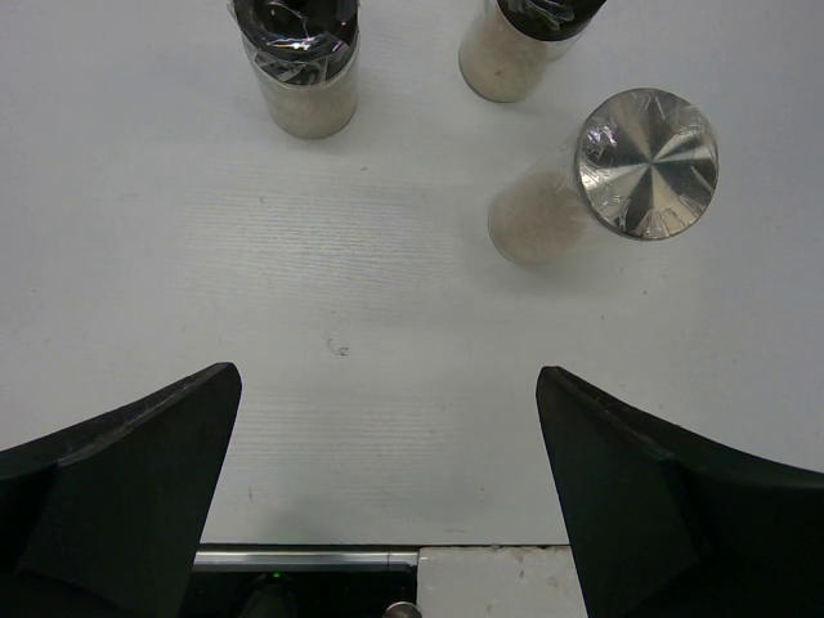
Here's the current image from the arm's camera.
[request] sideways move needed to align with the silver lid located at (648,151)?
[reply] 11.0 cm to the right
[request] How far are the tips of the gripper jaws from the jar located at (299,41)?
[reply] about 18.1 cm
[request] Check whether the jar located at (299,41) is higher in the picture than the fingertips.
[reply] yes
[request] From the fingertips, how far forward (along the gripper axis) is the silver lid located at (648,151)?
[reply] about 11.2 cm
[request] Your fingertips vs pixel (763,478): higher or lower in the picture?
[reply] higher
